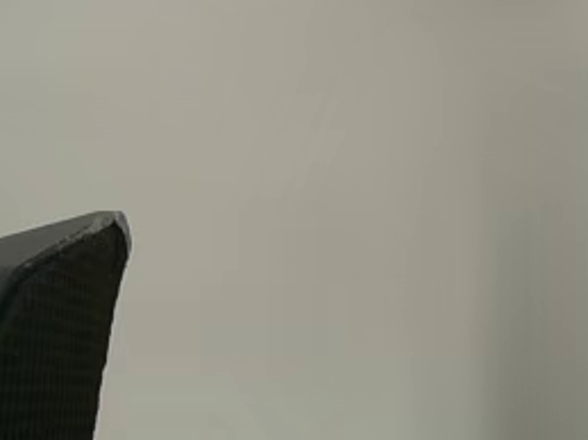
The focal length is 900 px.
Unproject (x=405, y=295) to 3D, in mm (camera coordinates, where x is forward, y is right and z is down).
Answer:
(214, 27, 18)

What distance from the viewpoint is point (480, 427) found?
195 millimetres

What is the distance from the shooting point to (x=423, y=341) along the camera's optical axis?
20.8 centimetres

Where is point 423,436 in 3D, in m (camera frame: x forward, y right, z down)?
(0.198, 0.028, 0.047)

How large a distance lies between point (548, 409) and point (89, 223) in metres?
0.130

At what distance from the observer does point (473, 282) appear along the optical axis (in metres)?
0.211

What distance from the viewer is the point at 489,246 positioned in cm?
21.4

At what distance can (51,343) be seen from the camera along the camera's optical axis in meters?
0.079

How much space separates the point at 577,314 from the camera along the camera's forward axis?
20.0 cm

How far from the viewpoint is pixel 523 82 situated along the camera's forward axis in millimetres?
234

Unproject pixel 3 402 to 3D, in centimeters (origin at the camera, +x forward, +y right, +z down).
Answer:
(6.9, -2.2, 1.4)

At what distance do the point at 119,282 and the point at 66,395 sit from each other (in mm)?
20

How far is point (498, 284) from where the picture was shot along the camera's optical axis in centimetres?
20.9

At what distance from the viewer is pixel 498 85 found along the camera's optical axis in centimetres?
23.6
